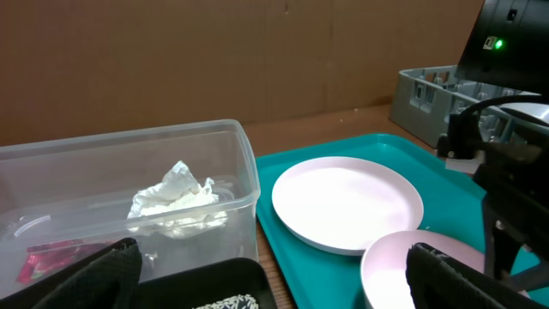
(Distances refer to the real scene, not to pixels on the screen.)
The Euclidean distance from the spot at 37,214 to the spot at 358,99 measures 638 millimetres.
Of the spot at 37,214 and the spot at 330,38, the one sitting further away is the spot at 330,38.
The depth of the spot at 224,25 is 515 millimetres.
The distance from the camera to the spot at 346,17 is 574 millimetres.
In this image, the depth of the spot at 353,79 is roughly 645 millimetres.
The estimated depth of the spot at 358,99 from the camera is 674 millimetres.
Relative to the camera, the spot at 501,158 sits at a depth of 210 millimetres.
